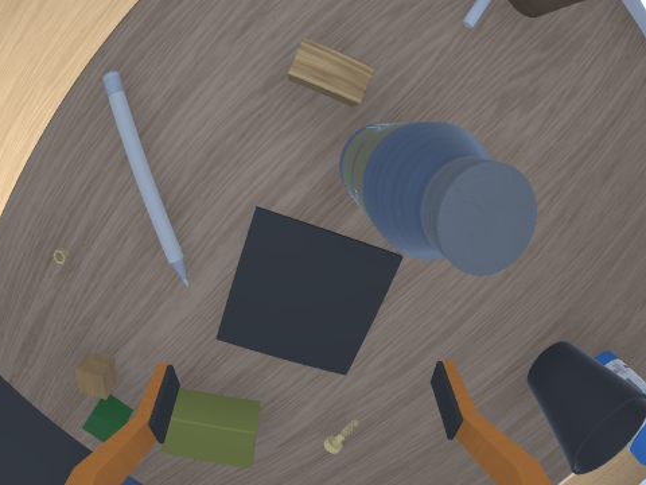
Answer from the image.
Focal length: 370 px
What's the depth to the nut @ (63, 253)? Roughly is fine. Answer: 20 centimetres
How far away from the viewer does the bottle @ (454, 204) sit? Roughly is fine. Answer: 8 centimetres
Quick one: depth of the pen @ (143, 173)? Roughly is fine. Answer: 19 centimetres
